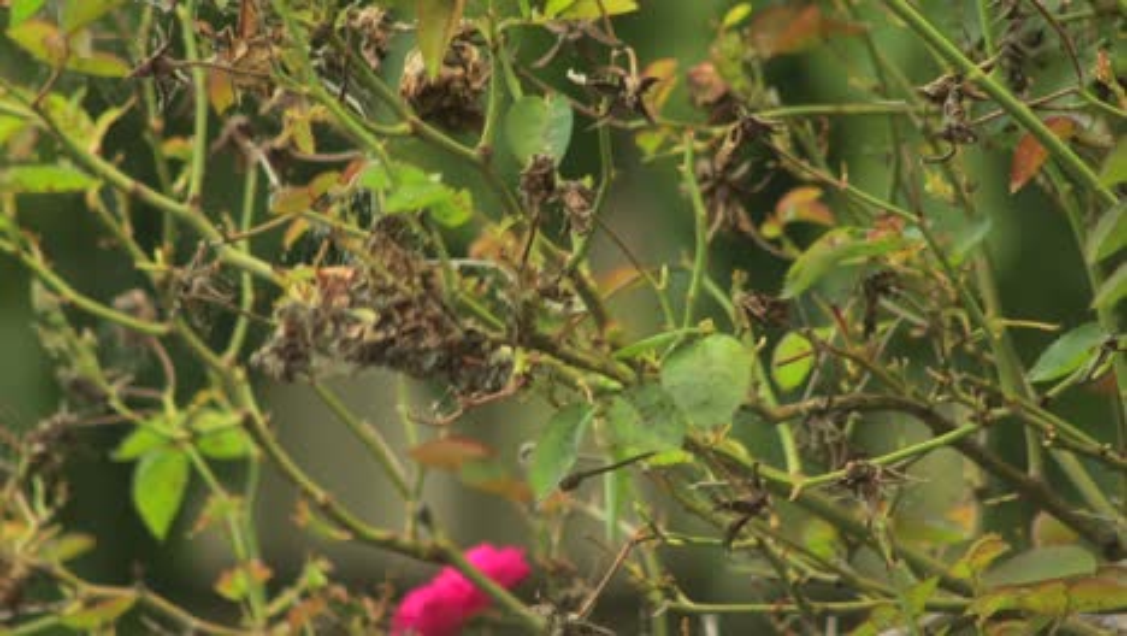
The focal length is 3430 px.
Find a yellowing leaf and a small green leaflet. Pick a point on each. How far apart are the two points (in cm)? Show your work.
Yellowing leaf: pixel (1036, 152), depth ≈ 101.4 cm
Small green leaflet: pixel (1041, 564), depth ≈ 103.3 cm
Gap across the image ≈ 12.3 cm
Depth gap = 103.3 - 101.4 = 1.9 cm
Distance = sqrt(gap across the image^2 + depth gap^2) = sqrt(12.3^2 + 1.9^2) = 12.4 cm
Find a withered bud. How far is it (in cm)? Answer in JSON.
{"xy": [449, 87], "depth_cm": 100.3}
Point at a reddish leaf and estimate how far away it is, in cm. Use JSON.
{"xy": [449, 451], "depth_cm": 129.9}
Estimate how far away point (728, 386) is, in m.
0.942
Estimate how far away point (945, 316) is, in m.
1.145
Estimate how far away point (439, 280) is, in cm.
103.0
